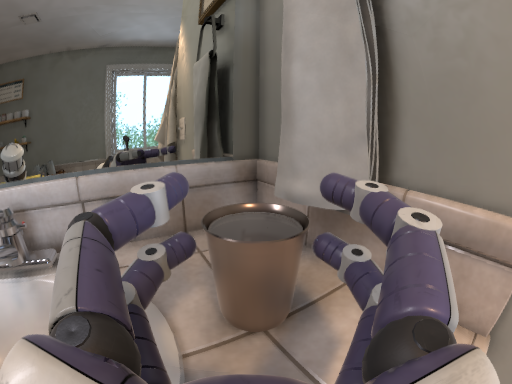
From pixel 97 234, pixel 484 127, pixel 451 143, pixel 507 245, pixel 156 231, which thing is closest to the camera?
pixel 97 234

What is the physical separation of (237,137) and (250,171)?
0.08 metres

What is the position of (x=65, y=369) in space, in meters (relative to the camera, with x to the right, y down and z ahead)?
(-0.039, 0.036, 0.025)

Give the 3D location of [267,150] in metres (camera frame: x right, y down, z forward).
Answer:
(0.026, -0.093, 0.510)

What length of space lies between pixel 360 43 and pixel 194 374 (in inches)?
14.87

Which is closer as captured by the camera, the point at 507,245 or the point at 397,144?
the point at 507,245

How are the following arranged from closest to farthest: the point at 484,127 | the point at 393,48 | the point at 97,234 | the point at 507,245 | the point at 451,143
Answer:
1. the point at 97,234
2. the point at 507,245
3. the point at 484,127
4. the point at 451,143
5. the point at 393,48

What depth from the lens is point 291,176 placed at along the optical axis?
1.008ft

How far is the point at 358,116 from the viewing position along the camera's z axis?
0.755 feet

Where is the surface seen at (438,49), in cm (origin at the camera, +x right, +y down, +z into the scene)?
(21.5, -16.8, 17.4)

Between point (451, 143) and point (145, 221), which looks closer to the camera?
point (145, 221)

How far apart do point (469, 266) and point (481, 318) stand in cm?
7.2

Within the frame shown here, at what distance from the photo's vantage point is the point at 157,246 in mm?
183

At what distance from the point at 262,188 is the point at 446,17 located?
47.4 centimetres

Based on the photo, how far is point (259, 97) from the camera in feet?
1.67

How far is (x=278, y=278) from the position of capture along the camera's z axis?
0.643 feet

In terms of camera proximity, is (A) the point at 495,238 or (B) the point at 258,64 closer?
(A) the point at 495,238

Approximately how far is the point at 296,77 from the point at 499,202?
0.29m

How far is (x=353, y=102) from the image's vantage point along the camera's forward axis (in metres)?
0.23

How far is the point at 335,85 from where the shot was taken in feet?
0.80

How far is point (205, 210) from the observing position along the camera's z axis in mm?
486

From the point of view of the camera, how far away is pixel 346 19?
20.6 cm

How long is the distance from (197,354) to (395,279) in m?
0.20
